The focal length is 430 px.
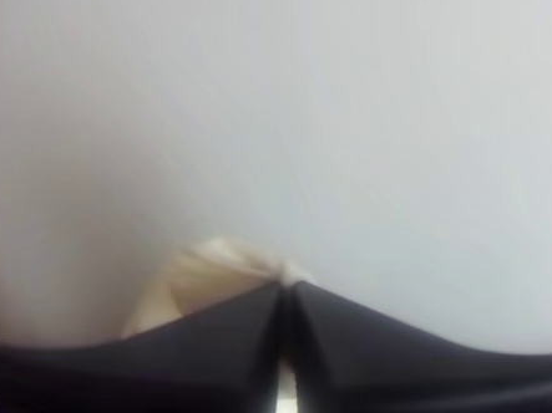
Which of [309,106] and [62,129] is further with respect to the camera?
[62,129]

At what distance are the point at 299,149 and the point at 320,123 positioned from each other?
44 mm

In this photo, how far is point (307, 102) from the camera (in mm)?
500

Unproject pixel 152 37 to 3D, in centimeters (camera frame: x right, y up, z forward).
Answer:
(-18.0, 24.1, 56.7)

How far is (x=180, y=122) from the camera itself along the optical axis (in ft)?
1.936

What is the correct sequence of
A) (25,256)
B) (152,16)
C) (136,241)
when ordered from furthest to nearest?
1. (25,256)
2. (136,241)
3. (152,16)

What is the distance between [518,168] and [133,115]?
540 mm

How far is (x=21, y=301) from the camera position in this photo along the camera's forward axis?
41.63 inches

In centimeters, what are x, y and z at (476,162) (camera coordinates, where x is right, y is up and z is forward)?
(22.3, 4.7, 43.9)

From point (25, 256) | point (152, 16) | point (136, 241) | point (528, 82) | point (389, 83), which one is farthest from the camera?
point (25, 256)

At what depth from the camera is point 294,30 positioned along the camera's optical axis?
474 millimetres

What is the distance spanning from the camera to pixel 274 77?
50.6 cm

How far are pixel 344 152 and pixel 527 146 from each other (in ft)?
0.706

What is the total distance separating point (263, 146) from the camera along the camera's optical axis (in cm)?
54.5

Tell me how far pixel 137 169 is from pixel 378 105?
39.2cm

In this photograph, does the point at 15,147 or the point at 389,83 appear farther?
the point at 15,147

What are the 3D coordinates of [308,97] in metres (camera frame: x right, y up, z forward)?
(0.038, 0.129, 0.497)

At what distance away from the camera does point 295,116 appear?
51.2 cm

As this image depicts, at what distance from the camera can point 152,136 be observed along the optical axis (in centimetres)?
62.2

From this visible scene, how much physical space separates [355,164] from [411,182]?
0.230 feet

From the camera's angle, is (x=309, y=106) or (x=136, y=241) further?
(x=136, y=241)

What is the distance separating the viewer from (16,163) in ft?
2.741

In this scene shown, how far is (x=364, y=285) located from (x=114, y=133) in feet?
1.488
